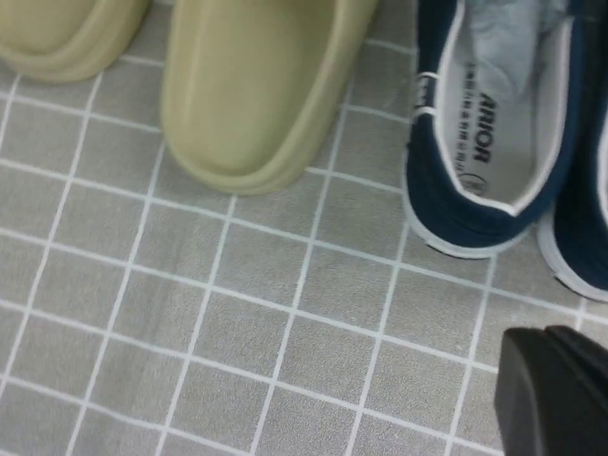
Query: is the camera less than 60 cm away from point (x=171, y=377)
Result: Yes
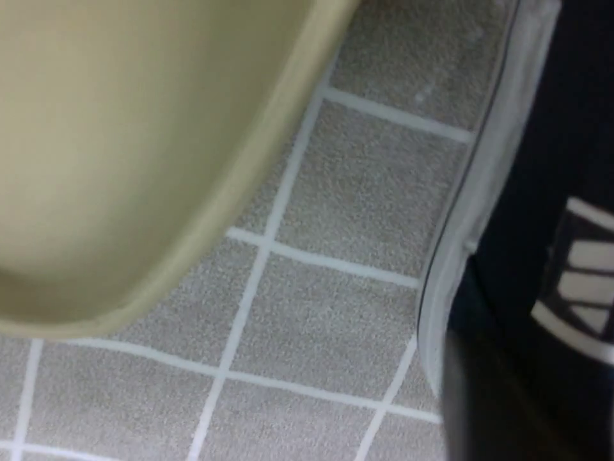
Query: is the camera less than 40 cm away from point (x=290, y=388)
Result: Yes
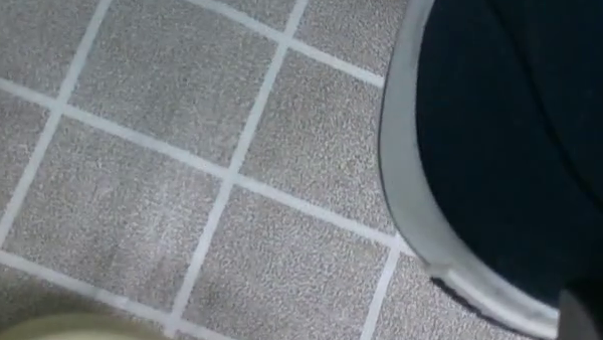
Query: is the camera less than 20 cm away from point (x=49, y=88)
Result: No
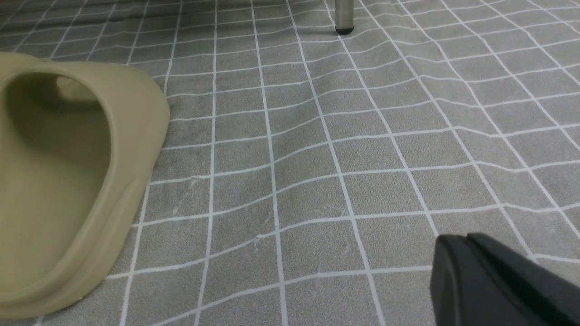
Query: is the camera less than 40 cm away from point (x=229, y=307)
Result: Yes
